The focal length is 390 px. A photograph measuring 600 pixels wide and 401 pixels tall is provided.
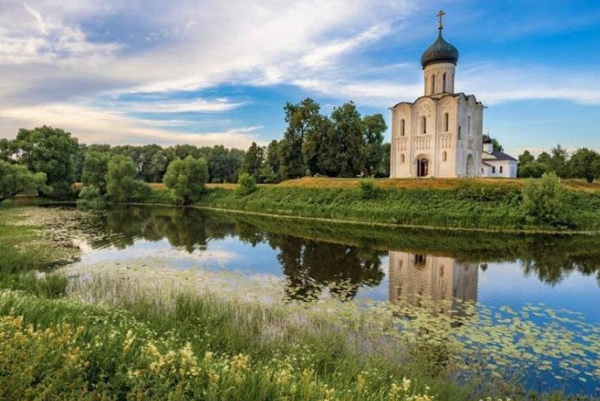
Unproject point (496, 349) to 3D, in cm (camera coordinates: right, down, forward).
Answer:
(420, 322, 867)

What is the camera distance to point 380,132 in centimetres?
6560

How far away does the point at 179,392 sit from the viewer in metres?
3.75

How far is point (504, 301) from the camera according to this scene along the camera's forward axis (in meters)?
12.7

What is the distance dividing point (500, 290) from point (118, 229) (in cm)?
2490

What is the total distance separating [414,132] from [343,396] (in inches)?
1781

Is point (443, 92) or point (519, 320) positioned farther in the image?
point (443, 92)

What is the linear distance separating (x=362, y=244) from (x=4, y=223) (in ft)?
76.1

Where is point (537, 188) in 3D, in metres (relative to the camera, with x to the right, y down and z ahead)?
(17.11, -0.88, 29.40)

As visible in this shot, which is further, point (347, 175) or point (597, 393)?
point (347, 175)

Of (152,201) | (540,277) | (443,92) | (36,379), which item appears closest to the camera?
(36,379)

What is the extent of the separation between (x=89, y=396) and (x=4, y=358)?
1030 mm

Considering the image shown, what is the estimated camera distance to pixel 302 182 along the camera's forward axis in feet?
157

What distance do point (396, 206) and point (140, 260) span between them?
23996mm

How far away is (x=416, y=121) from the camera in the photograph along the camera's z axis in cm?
4634

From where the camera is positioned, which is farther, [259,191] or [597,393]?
[259,191]

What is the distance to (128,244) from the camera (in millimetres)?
21283

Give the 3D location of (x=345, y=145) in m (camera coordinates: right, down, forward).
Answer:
(5.81, -7.26, 51.64)

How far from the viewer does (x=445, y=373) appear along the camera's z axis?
7.14 m

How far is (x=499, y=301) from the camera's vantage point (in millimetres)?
12682

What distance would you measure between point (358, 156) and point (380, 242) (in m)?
29.0

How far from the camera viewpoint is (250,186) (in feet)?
159

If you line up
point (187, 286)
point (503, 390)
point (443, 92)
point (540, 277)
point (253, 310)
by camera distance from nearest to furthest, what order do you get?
1. point (503, 390)
2. point (253, 310)
3. point (187, 286)
4. point (540, 277)
5. point (443, 92)
